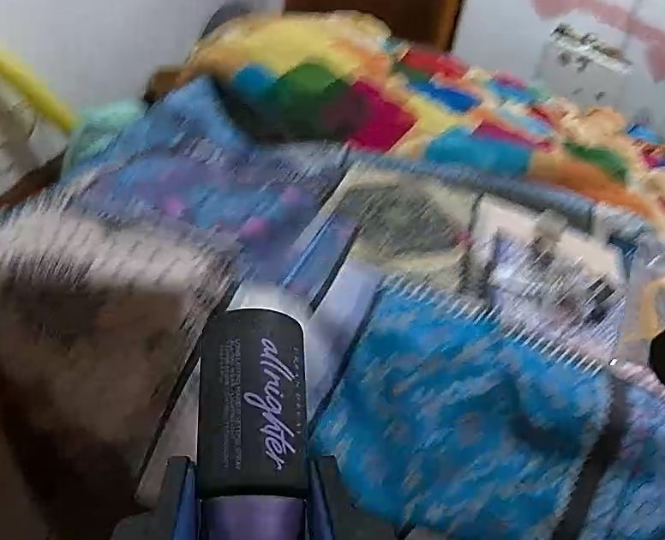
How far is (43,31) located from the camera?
1090mm

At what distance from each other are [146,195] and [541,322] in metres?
0.396

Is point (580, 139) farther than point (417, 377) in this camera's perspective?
Yes

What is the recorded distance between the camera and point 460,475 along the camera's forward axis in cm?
39.8

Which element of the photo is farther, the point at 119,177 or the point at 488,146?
the point at 488,146

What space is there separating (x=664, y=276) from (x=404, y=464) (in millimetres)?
287

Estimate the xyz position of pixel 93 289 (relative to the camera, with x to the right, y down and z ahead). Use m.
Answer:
(-0.179, 0.011, 0.368)

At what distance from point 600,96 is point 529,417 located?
1.823 m

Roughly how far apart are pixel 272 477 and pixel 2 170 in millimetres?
1313

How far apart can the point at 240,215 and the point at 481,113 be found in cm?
64.2

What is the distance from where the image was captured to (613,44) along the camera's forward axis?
1969mm

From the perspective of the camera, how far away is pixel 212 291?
378mm

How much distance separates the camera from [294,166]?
632 mm

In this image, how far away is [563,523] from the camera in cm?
39.8

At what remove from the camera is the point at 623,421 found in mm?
416

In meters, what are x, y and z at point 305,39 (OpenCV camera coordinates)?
(-0.037, -0.422, 0.899)

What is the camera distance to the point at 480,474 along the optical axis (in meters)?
0.402

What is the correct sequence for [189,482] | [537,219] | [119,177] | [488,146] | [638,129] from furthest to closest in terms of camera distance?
1. [638,129]
2. [488,146]
3. [537,219]
4. [119,177]
5. [189,482]

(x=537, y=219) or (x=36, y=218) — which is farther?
(x=537, y=219)

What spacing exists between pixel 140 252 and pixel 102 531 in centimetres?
49.4

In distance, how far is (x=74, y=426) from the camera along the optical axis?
0.413m

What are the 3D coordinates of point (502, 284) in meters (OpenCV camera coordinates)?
(0.177, 0.011, 0.528)

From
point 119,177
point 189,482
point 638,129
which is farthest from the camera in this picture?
point 638,129
